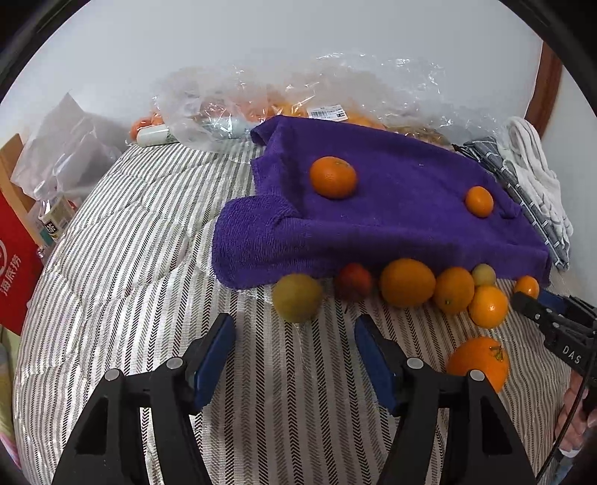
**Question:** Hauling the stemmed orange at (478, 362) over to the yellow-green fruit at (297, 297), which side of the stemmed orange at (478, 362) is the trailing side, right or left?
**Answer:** right

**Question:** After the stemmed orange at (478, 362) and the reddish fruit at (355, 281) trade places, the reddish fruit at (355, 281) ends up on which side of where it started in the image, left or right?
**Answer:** right

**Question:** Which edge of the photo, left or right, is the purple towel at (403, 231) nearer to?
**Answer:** right

